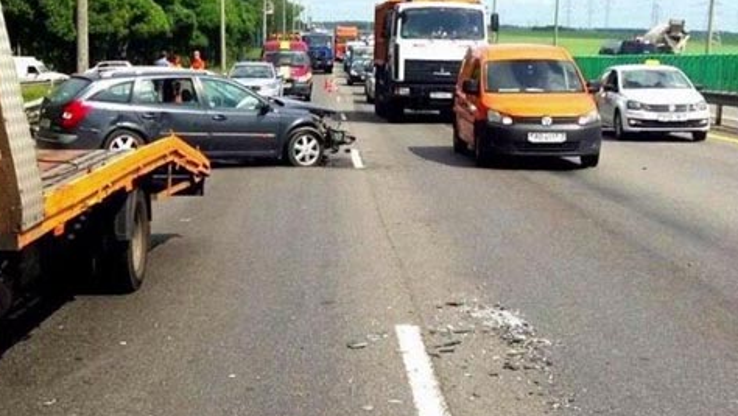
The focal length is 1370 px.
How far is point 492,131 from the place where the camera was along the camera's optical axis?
68.6 feet

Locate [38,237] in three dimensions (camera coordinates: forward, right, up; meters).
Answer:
(6.81, -1.66, -0.15)

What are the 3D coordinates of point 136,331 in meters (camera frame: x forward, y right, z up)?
(8.60, -1.47, -0.78)

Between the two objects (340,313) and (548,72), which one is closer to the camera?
(340,313)

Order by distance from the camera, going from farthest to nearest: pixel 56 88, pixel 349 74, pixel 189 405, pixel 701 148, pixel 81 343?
1. pixel 349 74
2. pixel 701 148
3. pixel 56 88
4. pixel 81 343
5. pixel 189 405

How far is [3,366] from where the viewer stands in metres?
7.53

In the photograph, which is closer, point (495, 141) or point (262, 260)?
point (262, 260)

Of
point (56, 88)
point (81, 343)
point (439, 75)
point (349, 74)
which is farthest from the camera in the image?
point (349, 74)

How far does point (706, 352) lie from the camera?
8071mm

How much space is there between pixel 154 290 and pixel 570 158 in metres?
14.0

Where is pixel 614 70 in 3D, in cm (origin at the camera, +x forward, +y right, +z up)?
(2924, 520, 292)

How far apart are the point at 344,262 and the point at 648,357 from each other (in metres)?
4.09

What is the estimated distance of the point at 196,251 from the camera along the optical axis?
479 inches

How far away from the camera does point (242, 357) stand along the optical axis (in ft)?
25.7

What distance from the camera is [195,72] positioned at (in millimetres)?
20963

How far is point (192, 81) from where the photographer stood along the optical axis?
2095 centimetres

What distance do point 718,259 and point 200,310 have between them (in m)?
4.81

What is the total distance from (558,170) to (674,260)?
9.30 m

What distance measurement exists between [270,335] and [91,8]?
63.8 meters

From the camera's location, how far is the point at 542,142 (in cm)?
2073

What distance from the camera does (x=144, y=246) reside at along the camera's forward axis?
10.4 meters

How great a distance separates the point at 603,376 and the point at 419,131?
2382 centimetres

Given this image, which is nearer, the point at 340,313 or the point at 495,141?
the point at 340,313
